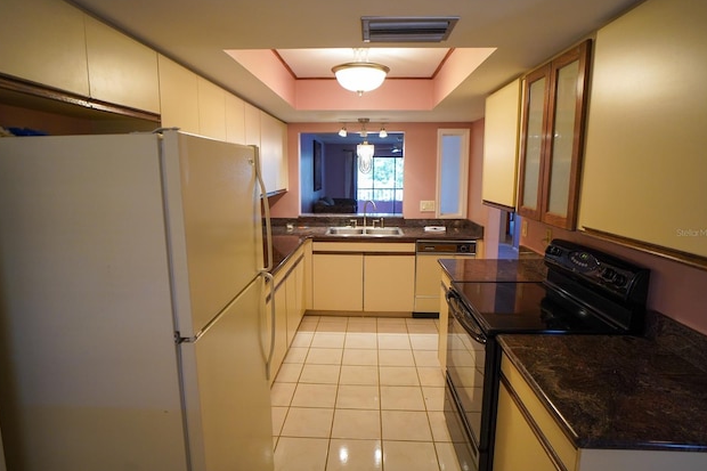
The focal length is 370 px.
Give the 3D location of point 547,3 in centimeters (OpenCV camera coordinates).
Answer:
(69, -82, 129)

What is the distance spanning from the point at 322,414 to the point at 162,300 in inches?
64.4

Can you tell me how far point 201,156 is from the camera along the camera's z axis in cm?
107

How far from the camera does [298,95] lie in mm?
3256

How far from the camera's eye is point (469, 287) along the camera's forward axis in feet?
6.58

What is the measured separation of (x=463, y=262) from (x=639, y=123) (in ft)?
4.86

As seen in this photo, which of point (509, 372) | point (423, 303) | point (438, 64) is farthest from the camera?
point (423, 303)

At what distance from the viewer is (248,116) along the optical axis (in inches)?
113

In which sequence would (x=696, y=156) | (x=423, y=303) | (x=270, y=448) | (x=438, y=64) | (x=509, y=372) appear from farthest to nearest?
1. (x=423, y=303)
2. (x=438, y=64)
3. (x=270, y=448)
4. (x=509, y=372)
5. (x=696, y=156)

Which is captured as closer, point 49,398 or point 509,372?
point 49,398

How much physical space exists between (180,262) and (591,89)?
5.37ft

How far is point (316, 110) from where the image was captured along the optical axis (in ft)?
10.9

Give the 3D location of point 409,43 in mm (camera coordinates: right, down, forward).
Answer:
(257, -872, 1661)

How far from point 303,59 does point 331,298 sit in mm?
2227

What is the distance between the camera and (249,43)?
169 cm

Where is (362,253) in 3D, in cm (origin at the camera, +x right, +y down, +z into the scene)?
(9, 18, 369)

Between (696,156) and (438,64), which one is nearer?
(696,156)

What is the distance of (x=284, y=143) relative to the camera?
4056 millimetres

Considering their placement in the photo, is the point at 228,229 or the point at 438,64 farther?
the point at 438,64

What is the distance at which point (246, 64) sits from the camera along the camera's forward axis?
2.07m

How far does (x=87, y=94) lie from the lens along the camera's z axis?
1266mm

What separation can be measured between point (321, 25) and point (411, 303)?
285cm

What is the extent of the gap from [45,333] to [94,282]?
0.22 m
